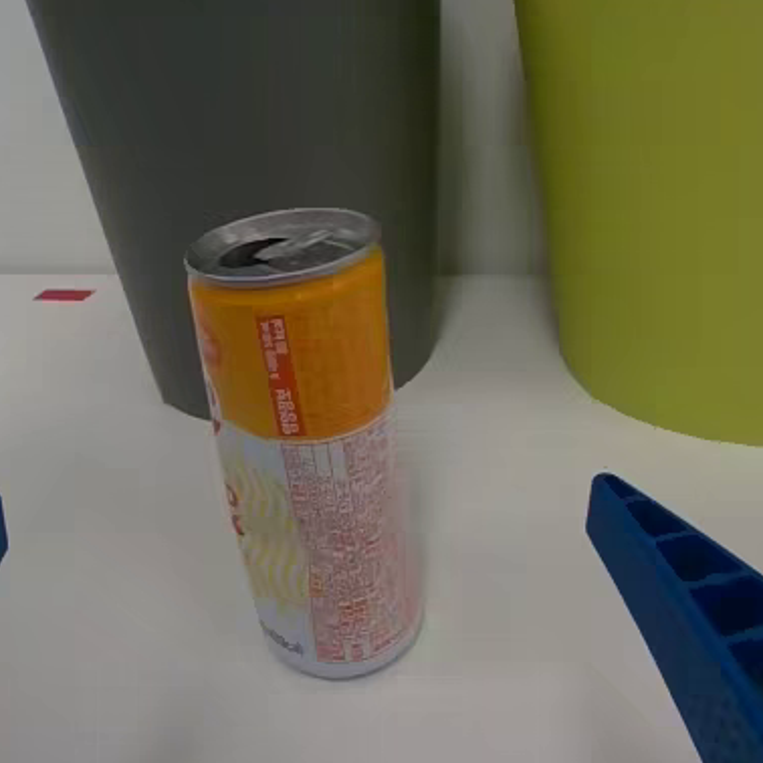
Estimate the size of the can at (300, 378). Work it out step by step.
True span ≈ 14.0 cm
Opposite edges: (278, 213), (340, 677)
Apparent span = √((340 − 278)² + (677 − 213)²) = 468 px
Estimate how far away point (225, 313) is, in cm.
19.5
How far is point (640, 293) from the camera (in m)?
0.315
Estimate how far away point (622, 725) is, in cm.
21.2
